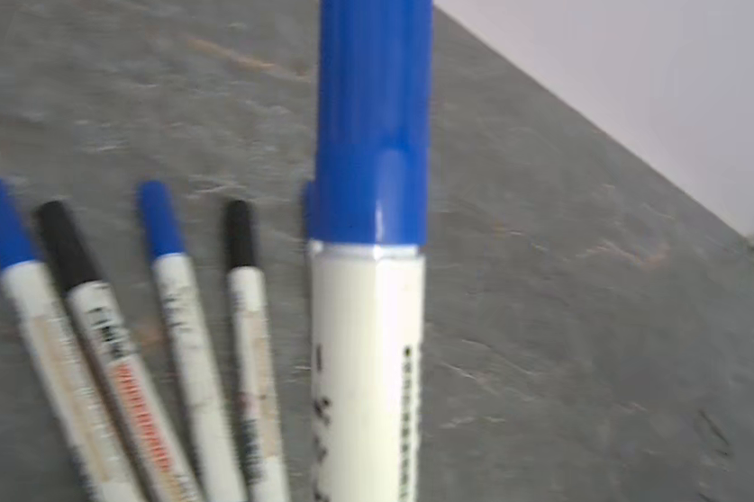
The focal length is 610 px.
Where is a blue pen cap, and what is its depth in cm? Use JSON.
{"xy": [155, 195], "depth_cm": 26.4}
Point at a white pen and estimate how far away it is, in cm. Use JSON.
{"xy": [173, 271], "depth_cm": 25.3}
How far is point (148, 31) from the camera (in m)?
0.316
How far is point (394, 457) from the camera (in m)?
0.065
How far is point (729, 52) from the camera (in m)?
0.572
